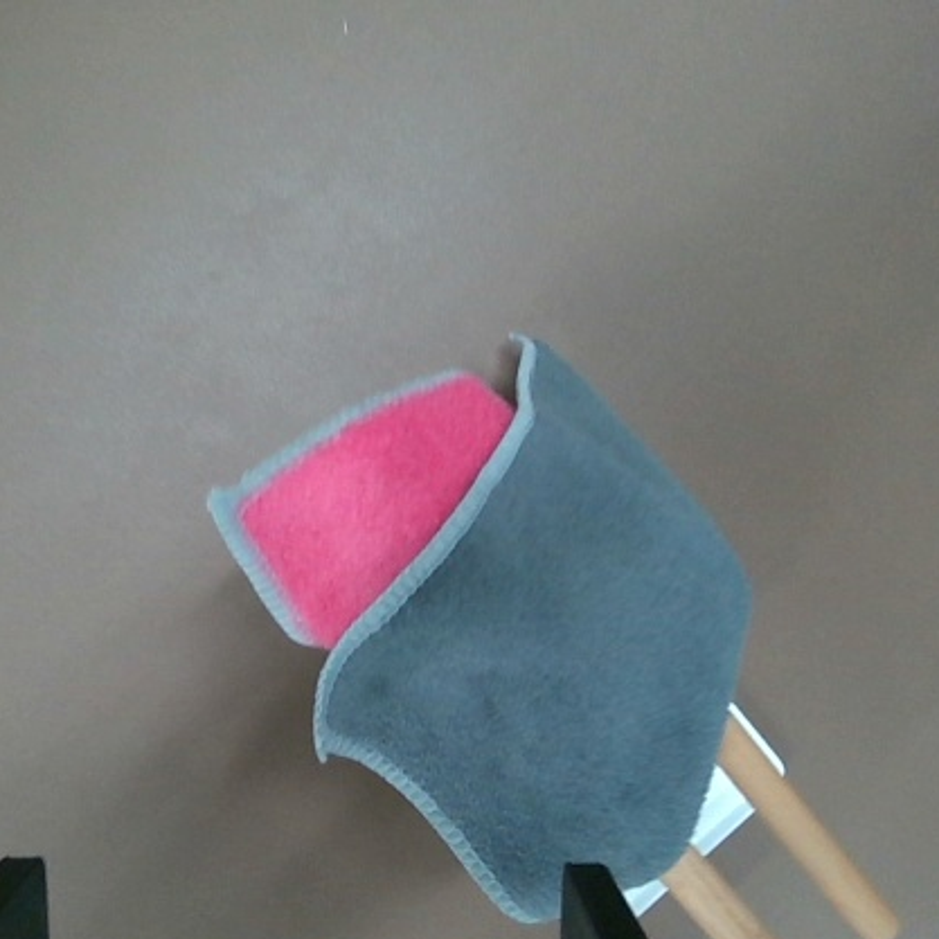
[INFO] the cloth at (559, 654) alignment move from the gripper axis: 0.064 metres to the right and 0.027 metres up.
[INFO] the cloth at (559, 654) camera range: 0.238 metres.
